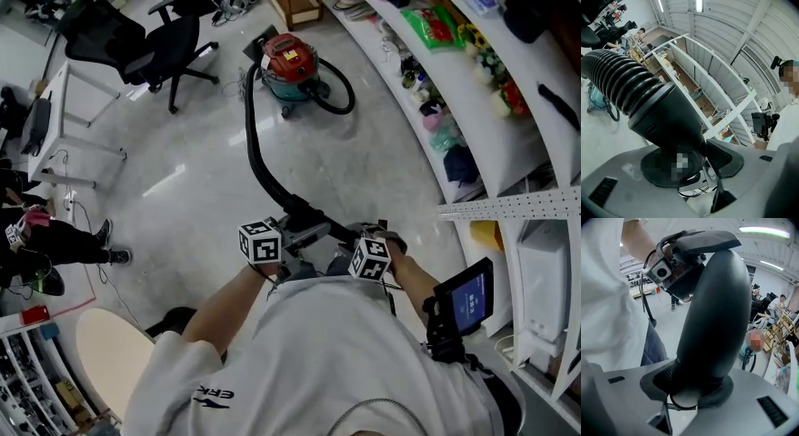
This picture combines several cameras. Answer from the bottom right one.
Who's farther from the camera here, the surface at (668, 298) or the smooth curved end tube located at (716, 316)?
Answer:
surface at (668, 298)
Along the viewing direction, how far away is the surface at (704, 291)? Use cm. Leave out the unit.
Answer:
5.7
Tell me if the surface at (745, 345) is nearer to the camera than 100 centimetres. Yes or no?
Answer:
yes
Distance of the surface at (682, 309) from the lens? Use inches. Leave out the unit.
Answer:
69.3
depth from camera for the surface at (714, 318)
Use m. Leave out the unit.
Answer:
0.054
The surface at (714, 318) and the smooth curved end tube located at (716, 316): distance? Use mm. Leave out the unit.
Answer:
3
